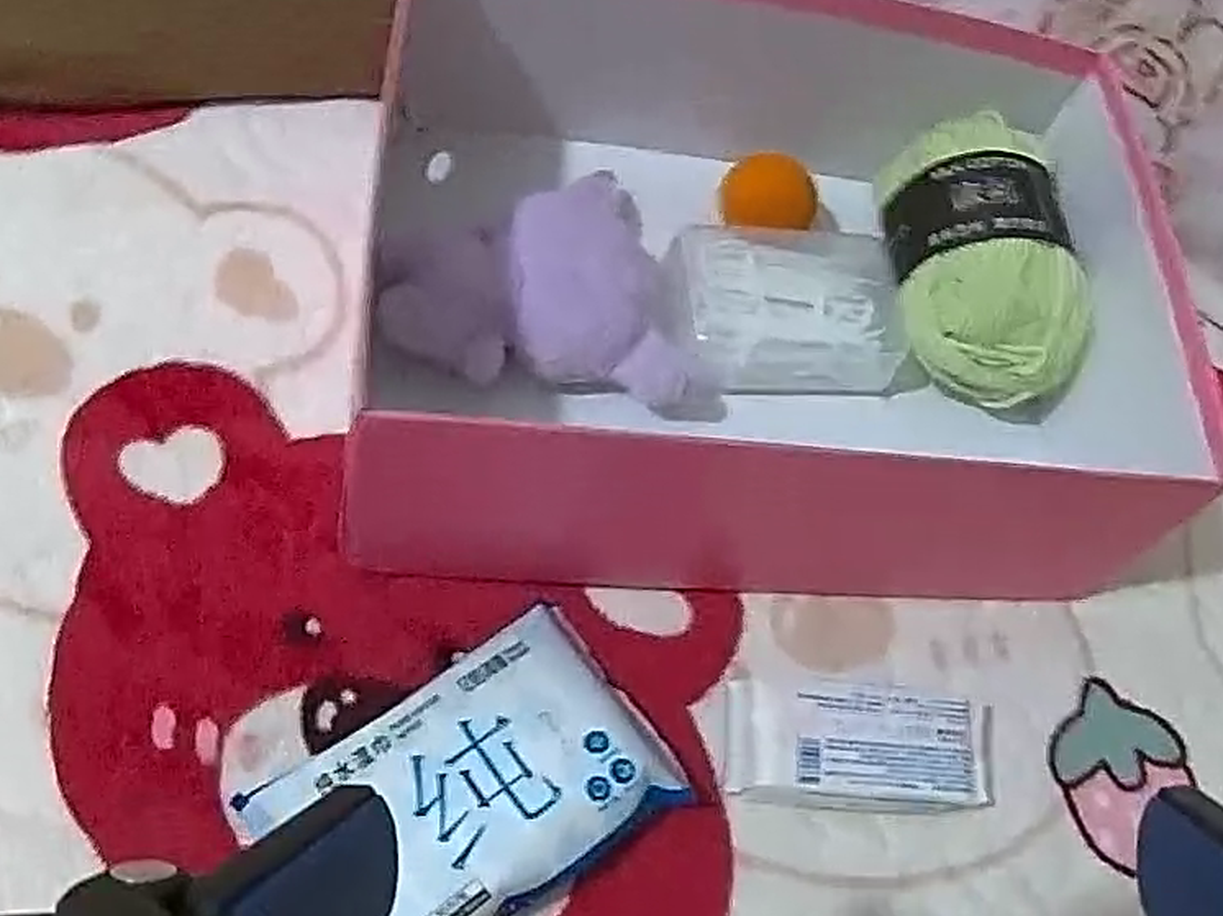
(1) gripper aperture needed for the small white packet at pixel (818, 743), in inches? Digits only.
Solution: 1.7
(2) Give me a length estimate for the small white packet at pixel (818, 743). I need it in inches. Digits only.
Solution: 3.7
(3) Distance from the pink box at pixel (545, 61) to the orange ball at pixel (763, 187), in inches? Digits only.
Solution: 3.9
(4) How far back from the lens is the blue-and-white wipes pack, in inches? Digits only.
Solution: 14.3
